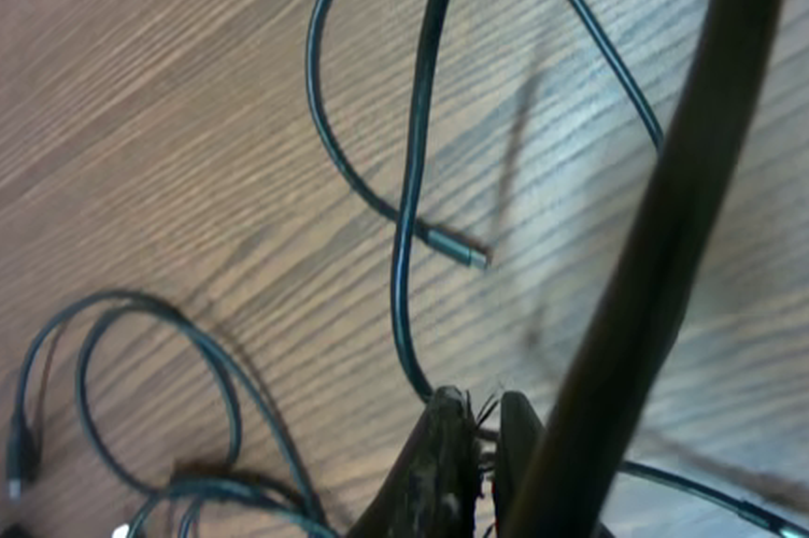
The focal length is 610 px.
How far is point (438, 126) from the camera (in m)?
0.264
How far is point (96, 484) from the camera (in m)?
0.334
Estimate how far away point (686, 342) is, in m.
0.244
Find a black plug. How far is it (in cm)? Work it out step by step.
Location: (23, 456)
Edges: (23, 417), (23, 486)
Size in the image = 486 - 417 = 69 px
True size ~ 3.9 cm
Distance from the camera = focal length * true size / size in the image = 610 * 3.9 / 69 = 34.5 cm
